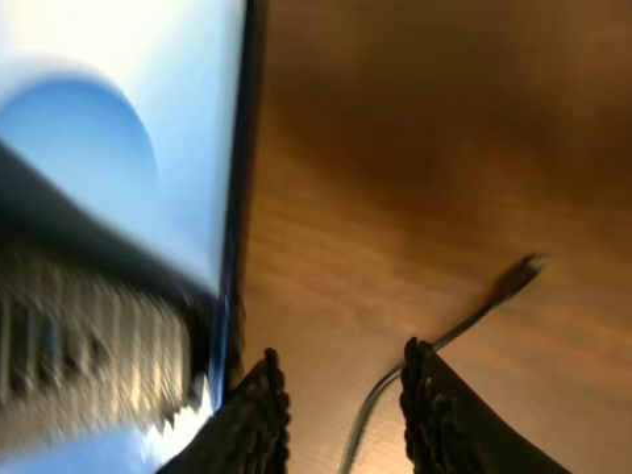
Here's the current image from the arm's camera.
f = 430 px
**Question:** depth from camera for the point at (320, 26)
Give it in cm. Digits only.
**Answer:** 30.3

**Question:** Nearer to camera: the point at (348, 229), or the point at (506, 179)?
**Answer:** point at (506, 179)

**Question:** Which is closer to the camera if you compare the point at (148, 311) and the point at (465, 290)?
**Answer:** point at (148, 311)

**Question:** If you measured straight from the point at (506, 179) to the point at (148, 311) with a ruler, what would you get (cm)? Digits only.
**Answer:** 21.3

**Question:** distance camera the point at (598, 311)
Give it in cm. Digits only.
**Answer:** 20.5

**Question:** Compute the norm of the vector from the point at (475, 285) to the point at (348, 229). Give it in cm. Digits only.
**Answer:** 8.3

**Question:** i need the depth for the point at (475, 285)
Give it in cm. Digits only.
**Answer:** 23.1

